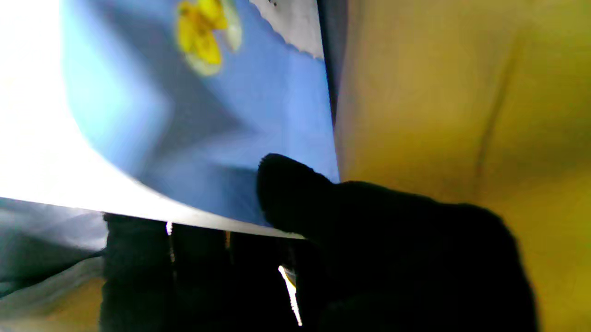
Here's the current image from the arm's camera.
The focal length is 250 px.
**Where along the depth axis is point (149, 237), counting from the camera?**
Somewhere near 0.093 metres.

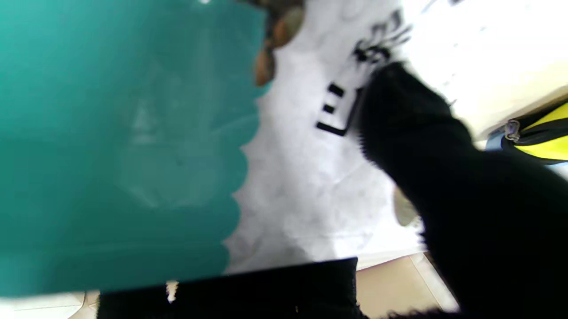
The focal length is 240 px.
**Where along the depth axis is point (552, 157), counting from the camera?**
Somewhere near 0.215 metres.

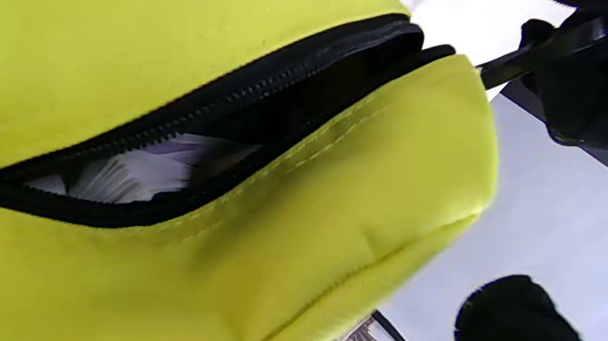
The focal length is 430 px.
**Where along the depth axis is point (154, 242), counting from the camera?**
Somewhere near 0.084 metres.

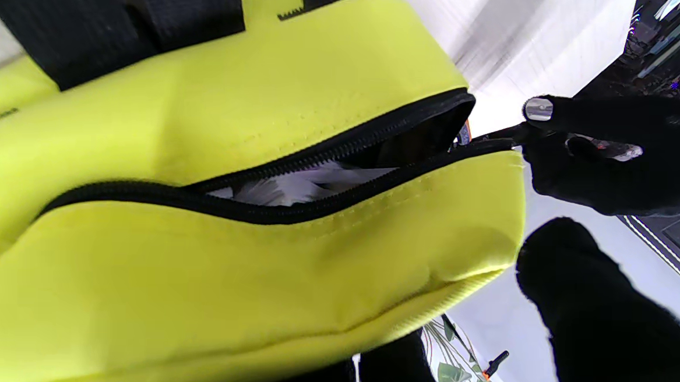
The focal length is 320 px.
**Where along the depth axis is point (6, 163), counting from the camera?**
Somewhere near 0.079 metres.

